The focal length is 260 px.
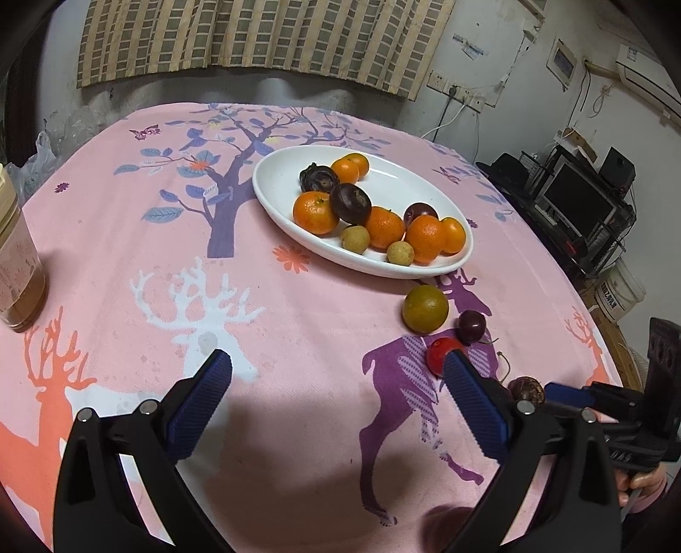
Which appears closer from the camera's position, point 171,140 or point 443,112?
point 171,140

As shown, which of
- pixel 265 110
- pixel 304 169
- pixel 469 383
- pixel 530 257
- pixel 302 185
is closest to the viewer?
pixel 469 383

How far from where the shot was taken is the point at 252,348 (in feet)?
0.518

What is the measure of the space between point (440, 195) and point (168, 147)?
0.408m

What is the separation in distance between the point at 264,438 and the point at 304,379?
0.045 meters

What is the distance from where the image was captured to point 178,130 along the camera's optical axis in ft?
1.107

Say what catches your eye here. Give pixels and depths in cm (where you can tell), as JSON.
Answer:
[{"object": "greenish-yellow citrus", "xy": [426, 308], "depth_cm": 18.5}, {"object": "table", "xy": [127, 255], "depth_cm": 16.9}, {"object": "jar", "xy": [18, 263]}, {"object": "dark purple fruit", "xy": [419, 212]}, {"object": "white oval plate", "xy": [281, 178], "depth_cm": 28.9}, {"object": "red cherry tomato", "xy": [440, 353]}]

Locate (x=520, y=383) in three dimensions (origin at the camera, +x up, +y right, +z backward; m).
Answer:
(-0.089, 0.158, -0.172)

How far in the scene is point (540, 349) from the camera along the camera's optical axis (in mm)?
225

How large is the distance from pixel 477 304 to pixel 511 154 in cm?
144.1

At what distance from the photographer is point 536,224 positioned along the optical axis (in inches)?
34.02

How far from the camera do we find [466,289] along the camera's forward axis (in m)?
0.257

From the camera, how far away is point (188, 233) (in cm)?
20.5

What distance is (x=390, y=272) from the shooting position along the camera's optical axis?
7.65 inches

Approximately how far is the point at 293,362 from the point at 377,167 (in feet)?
1.046

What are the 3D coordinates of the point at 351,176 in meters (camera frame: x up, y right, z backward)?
(0.125, 0.017, -0.299)

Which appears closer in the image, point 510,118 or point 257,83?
point 257,83

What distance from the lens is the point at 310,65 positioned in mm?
693
